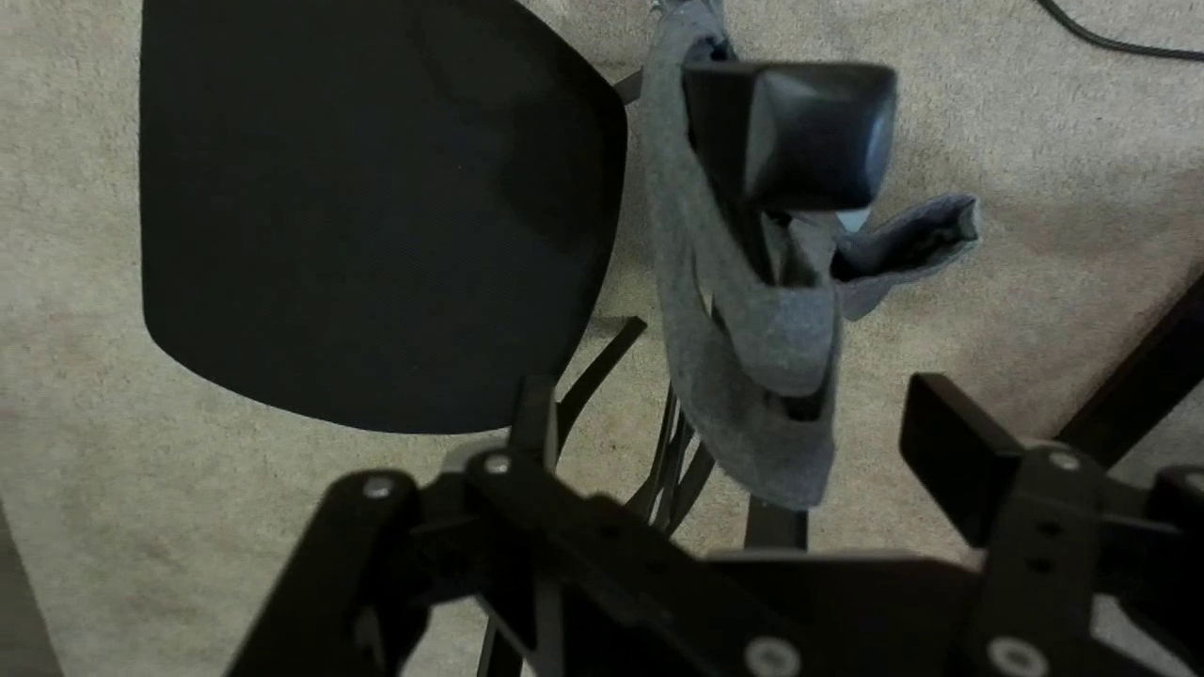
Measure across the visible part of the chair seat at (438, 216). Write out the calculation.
Actual span ≈ 43.8 cm
Endpoints: (142, 216), (616, 216)
Span in the image = 616 − 142 = 474 px
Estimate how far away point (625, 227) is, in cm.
104.4
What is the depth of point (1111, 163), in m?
0.884
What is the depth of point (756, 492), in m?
0.165
